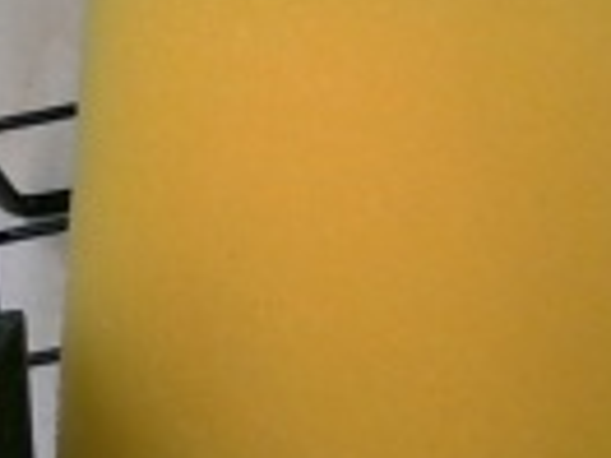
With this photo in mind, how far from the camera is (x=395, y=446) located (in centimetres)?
9.8

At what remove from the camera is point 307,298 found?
0.337 ft

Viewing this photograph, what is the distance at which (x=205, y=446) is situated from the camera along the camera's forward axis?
98 mm

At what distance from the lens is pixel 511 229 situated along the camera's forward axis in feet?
0.34

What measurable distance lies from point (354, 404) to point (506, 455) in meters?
0.02

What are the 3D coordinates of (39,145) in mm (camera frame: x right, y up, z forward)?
(-48, 15, 184)

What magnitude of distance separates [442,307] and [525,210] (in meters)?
0.01

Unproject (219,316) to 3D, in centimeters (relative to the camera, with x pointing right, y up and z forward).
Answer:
(-0.9, -0.9, 10.2)

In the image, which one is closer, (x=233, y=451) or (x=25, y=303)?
(x=233, y=451)

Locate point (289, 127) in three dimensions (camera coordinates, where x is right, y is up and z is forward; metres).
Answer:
(-0.002, 0.011, 0.109)

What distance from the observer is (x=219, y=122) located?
0.358ft

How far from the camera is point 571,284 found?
10.3 centimetres

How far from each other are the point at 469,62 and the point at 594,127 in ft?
0.05

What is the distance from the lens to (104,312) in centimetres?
10.2

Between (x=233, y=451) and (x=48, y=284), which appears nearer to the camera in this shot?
(x=233, y=451)

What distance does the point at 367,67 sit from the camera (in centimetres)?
11.1

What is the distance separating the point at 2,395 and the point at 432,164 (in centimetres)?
5.0

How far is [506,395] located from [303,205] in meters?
0.03

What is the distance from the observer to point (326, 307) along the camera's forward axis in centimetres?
10.2
